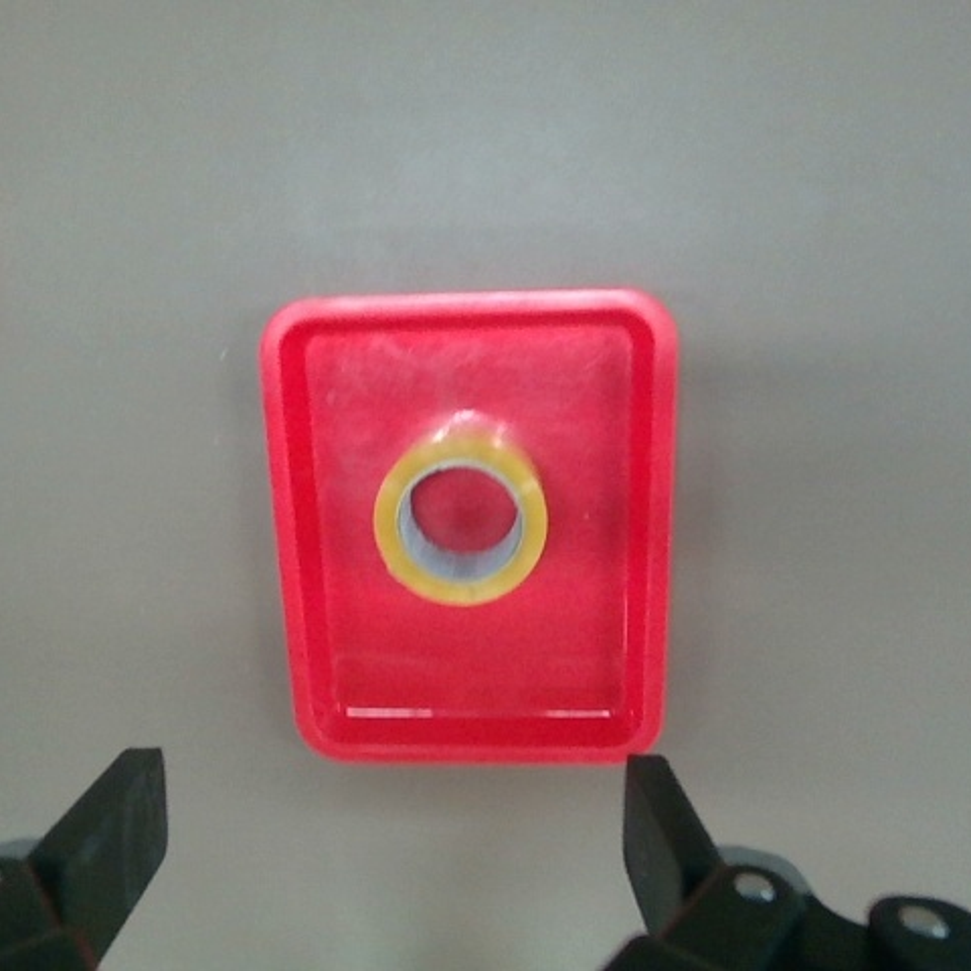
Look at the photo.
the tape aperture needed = 10.9cm
